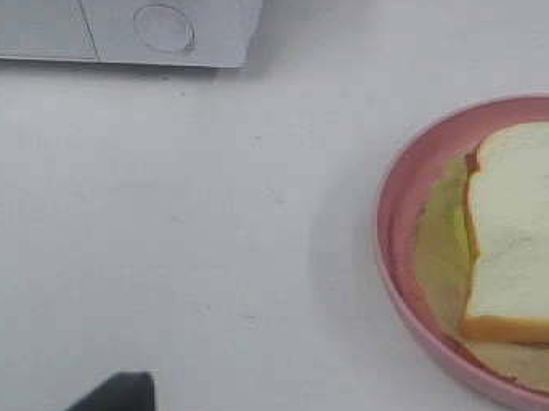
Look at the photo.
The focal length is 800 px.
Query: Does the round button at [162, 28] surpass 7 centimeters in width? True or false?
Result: False
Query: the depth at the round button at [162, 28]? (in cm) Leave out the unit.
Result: 49.5
